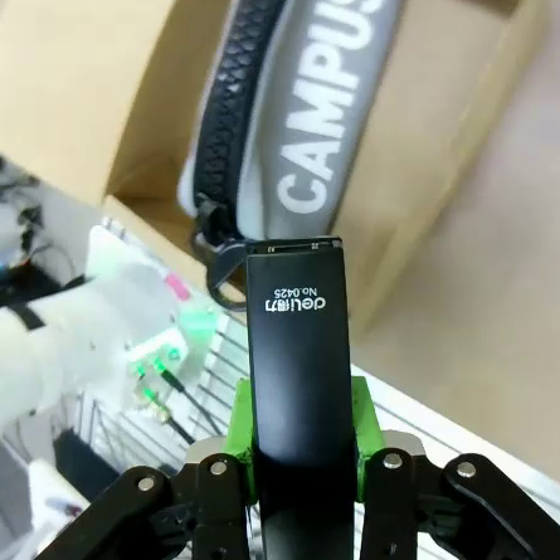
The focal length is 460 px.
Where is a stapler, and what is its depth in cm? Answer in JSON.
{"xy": [300, 399], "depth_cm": 11.6}
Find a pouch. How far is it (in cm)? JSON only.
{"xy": [326, 111], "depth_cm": 25.7}
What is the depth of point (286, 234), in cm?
26.8
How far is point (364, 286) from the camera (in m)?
0.308
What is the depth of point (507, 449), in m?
0.279
